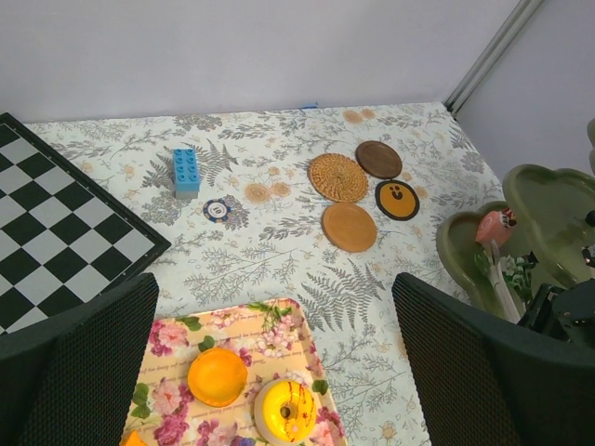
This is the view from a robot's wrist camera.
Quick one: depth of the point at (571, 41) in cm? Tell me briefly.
Maybe 72.0 centimeters.
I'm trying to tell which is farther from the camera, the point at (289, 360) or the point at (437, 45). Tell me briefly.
Farther: the point at (437, 45)
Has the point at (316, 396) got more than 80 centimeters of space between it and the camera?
No
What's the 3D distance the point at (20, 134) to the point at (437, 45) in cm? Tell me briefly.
Looks like 72.4 centimeters.
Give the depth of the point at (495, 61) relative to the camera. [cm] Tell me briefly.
Estimated at 84.1 centimeters.
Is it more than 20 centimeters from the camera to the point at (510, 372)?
No
